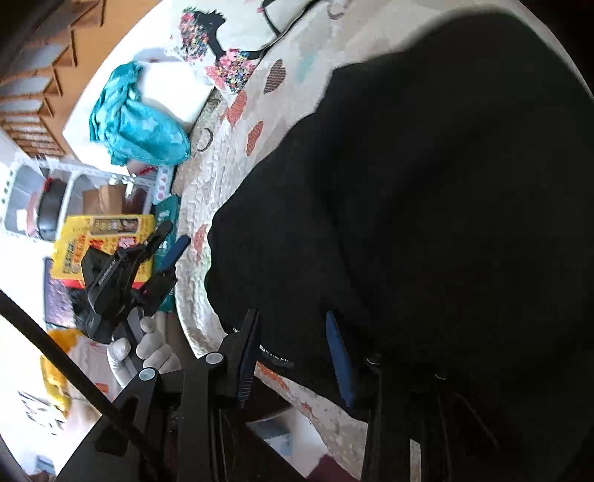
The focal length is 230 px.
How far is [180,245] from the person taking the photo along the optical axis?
28.8 centimetres

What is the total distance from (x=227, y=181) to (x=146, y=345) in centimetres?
31.9

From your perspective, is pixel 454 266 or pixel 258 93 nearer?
pixel 454 266

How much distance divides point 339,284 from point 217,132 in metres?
0.58

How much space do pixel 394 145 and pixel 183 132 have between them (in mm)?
731

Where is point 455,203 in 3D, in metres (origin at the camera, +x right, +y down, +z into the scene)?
(0.073, -0.024, 0.083)

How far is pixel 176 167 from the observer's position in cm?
66.7

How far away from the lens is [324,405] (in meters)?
0.15

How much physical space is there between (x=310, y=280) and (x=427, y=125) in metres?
0.12

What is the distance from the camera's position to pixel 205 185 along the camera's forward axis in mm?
505

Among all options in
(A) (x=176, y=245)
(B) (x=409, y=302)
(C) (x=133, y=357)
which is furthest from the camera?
(A) (x=176, y=245)

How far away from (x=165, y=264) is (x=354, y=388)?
28.8 cm

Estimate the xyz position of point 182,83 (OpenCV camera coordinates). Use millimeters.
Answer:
(-343, -531, 495)

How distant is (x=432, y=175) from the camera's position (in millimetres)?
91

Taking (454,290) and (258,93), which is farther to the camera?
(258,93)

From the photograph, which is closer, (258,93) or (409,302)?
(409,302)

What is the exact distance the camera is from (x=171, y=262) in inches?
10.96

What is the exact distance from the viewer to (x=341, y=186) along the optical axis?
131 millimetres

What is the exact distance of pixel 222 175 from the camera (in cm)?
43.5

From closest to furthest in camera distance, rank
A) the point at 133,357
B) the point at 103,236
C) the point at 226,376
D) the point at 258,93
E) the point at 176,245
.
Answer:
the point at 226,376
the point at 133,357
the point at 176,245
the point at 258,93
the point at 103,236

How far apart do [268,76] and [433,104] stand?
357mm

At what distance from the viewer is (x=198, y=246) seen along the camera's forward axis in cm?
48.6

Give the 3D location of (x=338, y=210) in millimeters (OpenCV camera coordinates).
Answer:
(26, -27, 133)
